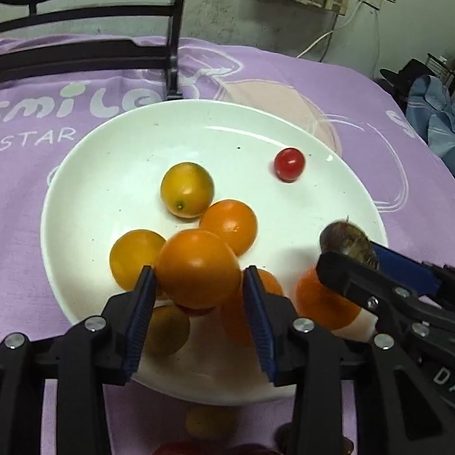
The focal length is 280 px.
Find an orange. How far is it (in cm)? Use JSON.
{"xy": [231, 219], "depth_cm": 16.6}
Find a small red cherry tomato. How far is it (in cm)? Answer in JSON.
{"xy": [289, 163], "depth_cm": 22.9}
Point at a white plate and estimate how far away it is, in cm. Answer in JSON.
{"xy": [104, 187], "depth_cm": 20.4}
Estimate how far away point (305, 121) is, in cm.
29.5
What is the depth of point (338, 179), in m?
0.232
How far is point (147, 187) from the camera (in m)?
0.216
